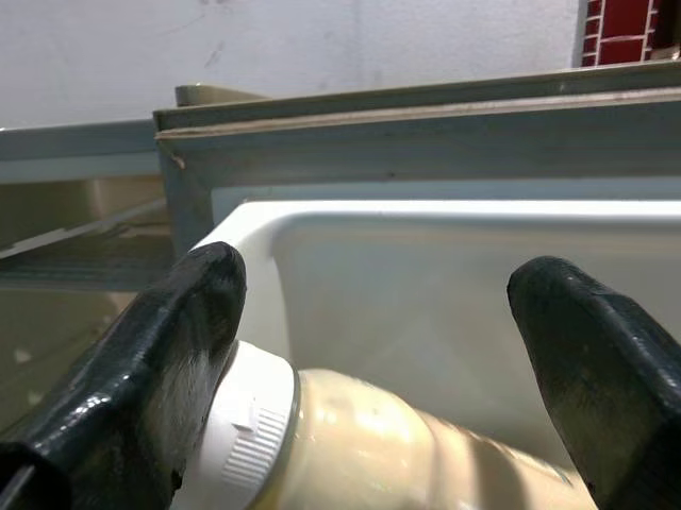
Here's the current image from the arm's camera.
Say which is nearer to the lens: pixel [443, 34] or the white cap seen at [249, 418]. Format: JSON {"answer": "white cap seen at [249, 418]"}
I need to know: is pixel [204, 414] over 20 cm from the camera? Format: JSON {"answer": false}
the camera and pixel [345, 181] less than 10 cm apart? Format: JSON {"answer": false}
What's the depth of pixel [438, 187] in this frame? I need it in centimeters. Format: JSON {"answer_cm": 17.5}
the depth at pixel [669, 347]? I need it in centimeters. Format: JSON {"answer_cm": 6.2}
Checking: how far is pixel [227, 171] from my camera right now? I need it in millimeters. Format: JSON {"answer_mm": 198}
